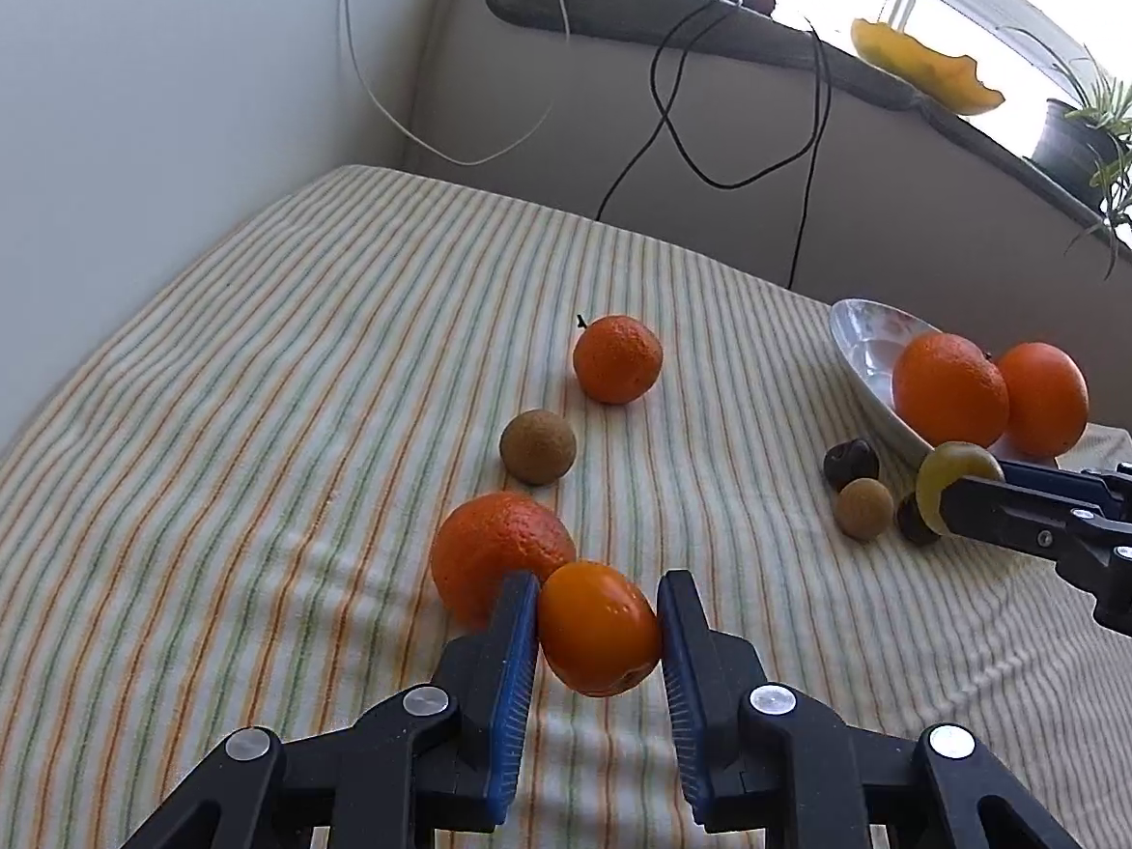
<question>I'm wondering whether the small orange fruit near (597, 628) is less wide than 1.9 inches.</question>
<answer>yes</answer>
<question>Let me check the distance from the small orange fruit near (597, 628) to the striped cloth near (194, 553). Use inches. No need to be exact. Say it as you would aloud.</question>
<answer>five inches</answer>
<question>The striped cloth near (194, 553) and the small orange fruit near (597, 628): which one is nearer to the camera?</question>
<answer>the small orange fruit</answer>
